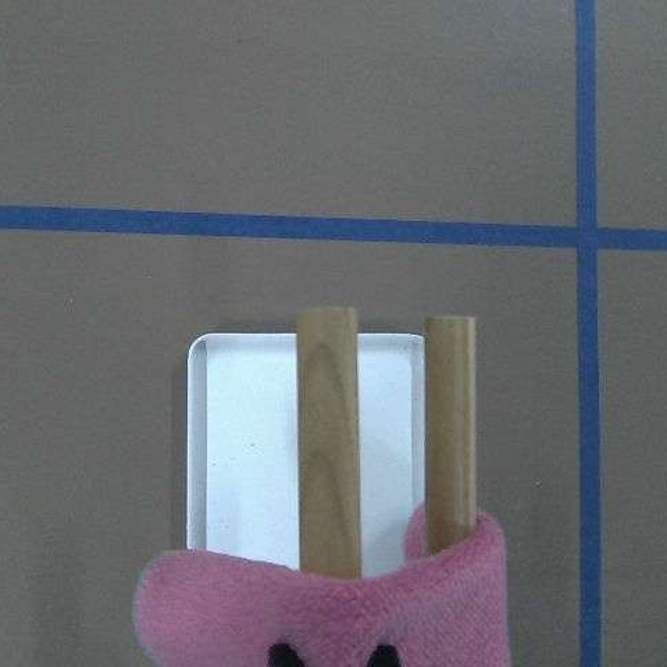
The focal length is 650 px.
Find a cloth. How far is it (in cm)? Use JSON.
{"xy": [210, 610], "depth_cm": 15.1}
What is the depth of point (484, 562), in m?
0.163
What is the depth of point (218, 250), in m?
0.281
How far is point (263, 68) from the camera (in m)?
0.287
